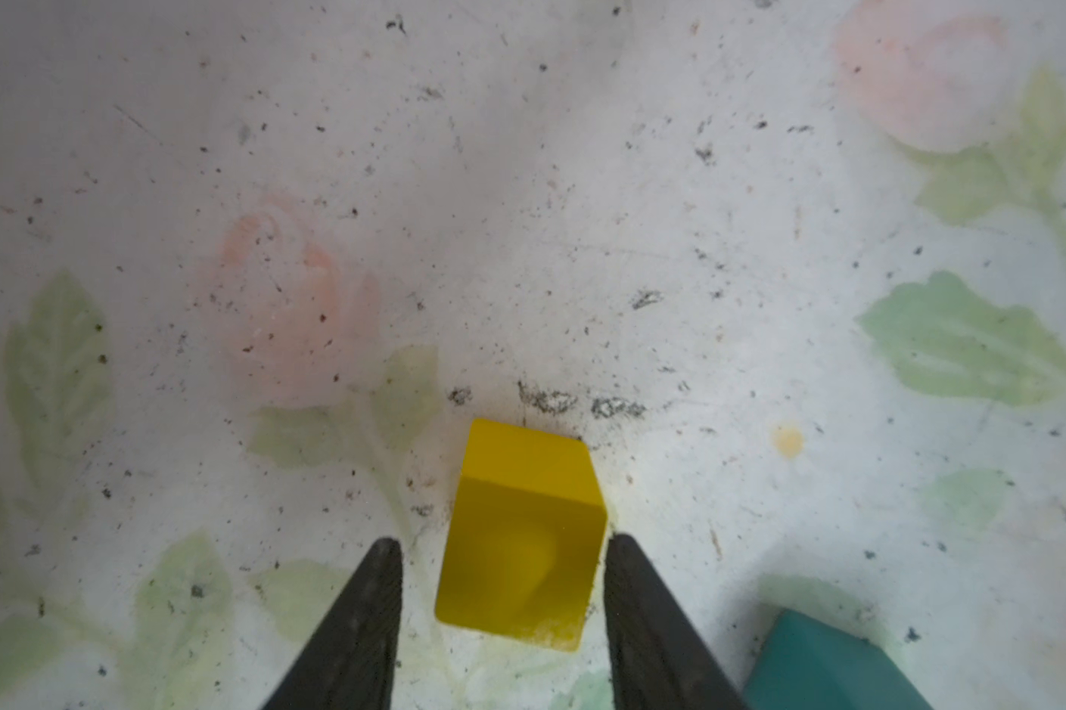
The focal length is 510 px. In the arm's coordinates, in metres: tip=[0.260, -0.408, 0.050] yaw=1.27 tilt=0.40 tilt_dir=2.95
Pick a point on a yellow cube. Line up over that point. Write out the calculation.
Yellow cube: pixel (526, 531)
Where the gripper would land: (501, 559)
Gap right in the picture ≈ 0.005 m
Gap up in the picture ≈ 0.006 m
Picture right, in the arm's axes = (cos(yaw), sin(yaw)) = (cos(1.27), sin(1.27)) = (0.296, 0.955)
Picture up, in the arm's axes = (-sin(yaw), cos(yaw)) = (-0.955, 0.296)
Move = gap right · picture right + gap up · picture up = 0.005 · (0.296, 0.955) + 0.006 · (-0.955, 0.296) = (-0.004, 0.007) m
New position = tip + move = (0.260, -0.408) + (-0.004, 0.007) = (0.256, -0.401) m
Distance to move = √((-0.004)² + 0.007²) = 0.008 m
Already lined up (within 0.02 m)? 0.008 < 0.02, so yes
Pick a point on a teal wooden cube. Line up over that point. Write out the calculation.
Teal wooden cube: pixel (828, 691)
Where the gripper would land: (501, 559)
Gap right in the picture ≈ 0.071 m
Gap up in the picture ≈ -0.034 m
Picture right, in the arm's axes = (cos(yaw), sin(yaw)) = (cos(1.27), sin(1.27)) = (0.296, 0.955)
Picture up, in the arm's axes = (-sin(yaw), cos(yaw)) = (-0.955, 0.296)
Move = gap right · picture right + gap up · picture up = 0.071 · (0.296, 0.955) + (-0.034) · (-0.955, 0.296) = (0.053, 0.058) m
New position = tip + move = (0.260, -0.408) + (0.053, 0.058) = (0.313, -0.350) m
Distance to move = √(0.053² + 0.058²) = 0.079 m
Already lined up (within 0.02 m)? 0.079 ≥ 0.02, so no
